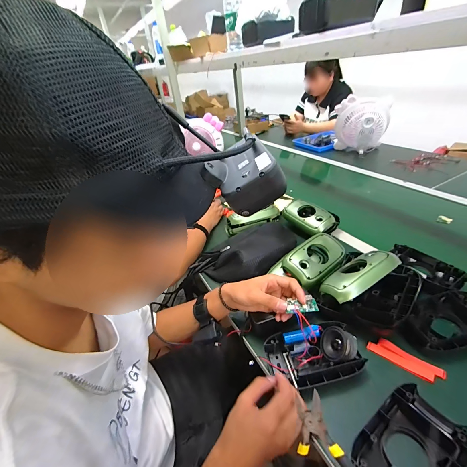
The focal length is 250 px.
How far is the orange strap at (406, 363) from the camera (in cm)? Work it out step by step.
Edge pixels: (370, 341), (443, 379)
Real span: about 14.4 cm
Span in the image = sqrt((443 - 370)^2 + (379 - 341)^2) = 82 px
Depth = focal length * real span / span in the image = 250 * 14.4 / 82 = 43.9 cm
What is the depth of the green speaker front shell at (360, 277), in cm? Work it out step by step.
Edge pixels: (330, 296), (390, 252)
Real span: about 15.1 cm
Span in the image = sqrt((390 - 330)^2 + (296 - 252)^2) = 74 px
Depth = focal length * real span / span in the image = 250 * 15.1 / 74 = 51.0 cm
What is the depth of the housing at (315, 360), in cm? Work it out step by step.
Edge pixels: (268, 367), (358, 345)
Real span: about 16.2 cm
Span in the image = sqrt((358 - 268)^2 + (367 - 345)^2) = 93 px
Depth = focal length * real span / span in the image = 250 * 16.2 / 93 = 43.5 cm
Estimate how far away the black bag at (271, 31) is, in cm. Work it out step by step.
Edge pixels: (241, 34), (294, 29)
Real span: about 18.2 cm
Span in the image = sqrt((294 - 241)^2 + (34 - 29)^2) = 53 px
Depth = focal length * real span / span in the image = 250 * 18.2 / 53 = 85.8 cm
